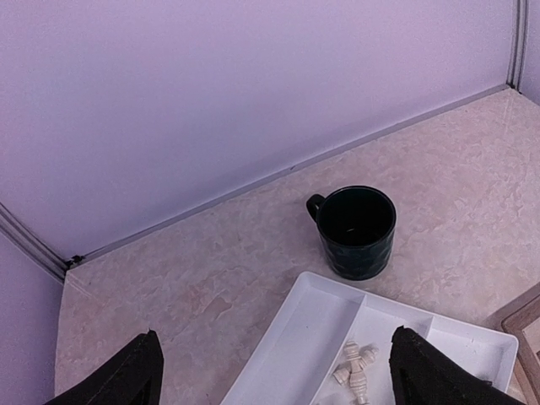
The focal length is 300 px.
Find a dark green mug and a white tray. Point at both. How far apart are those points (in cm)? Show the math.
Dark green mug: pixel (355, 218), depth ~ 36.8 cm
White tray: pixel (323, 314), depth ~ 33.5 cm
Difference across the image ~ 12.1 cm
Depth difference = 36.8 - 33.5 = 3.3 cm
Straight-line distance = sqrt(difference across the image**2 + depth difference**2) = sqrt(12.1**2 + 3.3**2) = 12.5 cm
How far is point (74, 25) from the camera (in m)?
0.29
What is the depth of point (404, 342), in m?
0.08
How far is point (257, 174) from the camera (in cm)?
55.5
